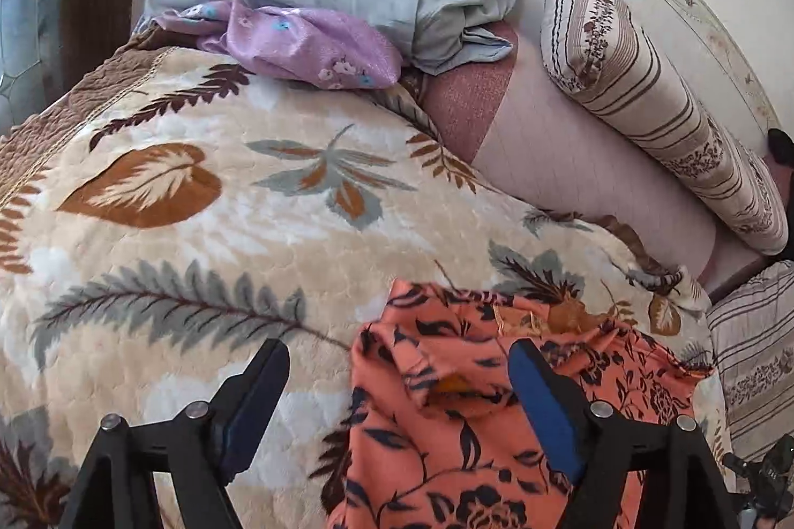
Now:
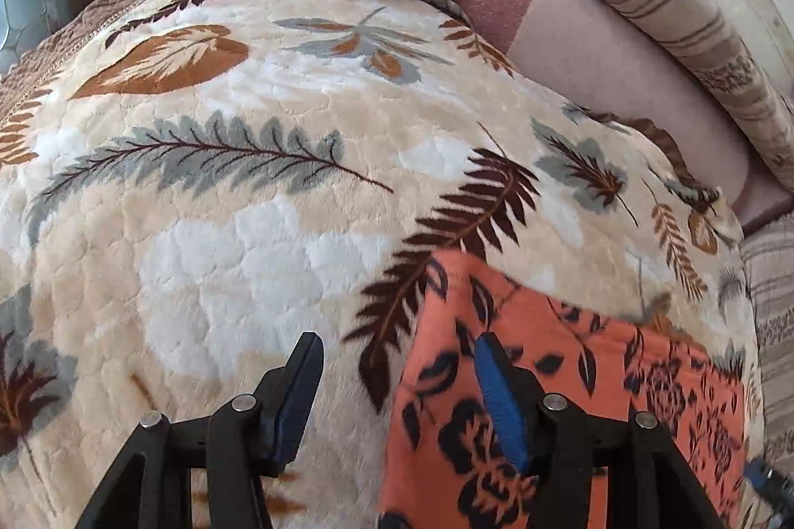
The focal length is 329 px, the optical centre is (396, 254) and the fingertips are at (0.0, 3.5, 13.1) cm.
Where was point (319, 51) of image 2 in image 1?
[287, 186]
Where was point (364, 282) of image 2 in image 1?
[324, 432]
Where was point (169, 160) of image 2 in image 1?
[156, 313]
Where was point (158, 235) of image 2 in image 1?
[155, 384]
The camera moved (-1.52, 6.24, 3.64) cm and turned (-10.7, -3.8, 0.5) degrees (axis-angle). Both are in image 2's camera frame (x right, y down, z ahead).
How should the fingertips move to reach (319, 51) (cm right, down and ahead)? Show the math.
Same point in image 1: (287, 186)
Lens distortion: too large to triangulate
Depth: about 24.4 cm
Right of the camera: about -6.7 cm
Down from the camera: about -17.8 cm
From the fingertips = (right, down, depth) - fingertips = (-6.7, -17.8, 24.4) - (0.0, 3.5, 13.1) = (-6.7, -21.3, 11.3) cm
If I closed now, would that point be between the fingertips? no
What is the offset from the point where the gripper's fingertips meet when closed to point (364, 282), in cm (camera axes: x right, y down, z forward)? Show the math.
Same point in image 1: (324, 432)
Lens distortion: too large to triangulate
Depth: about 16.6 cm
Right of the camera = (x - centre x) * depth / focal length = (364 - 396) * 16.6 / 329 = -1.6 cm
Down from the camera = (y - centre y) * depth / focal length = (282 - 254) * 16.6 / 329 = 1.4 cm
From the fingertips = (right, down, depth) - fingertips = (-1.6, 1.4, 16.6) - (0.0, 3.5, 13.1) = (-1.6, -2.1, 3.5) cm
If I closed now, would that point be between the fingertips? no
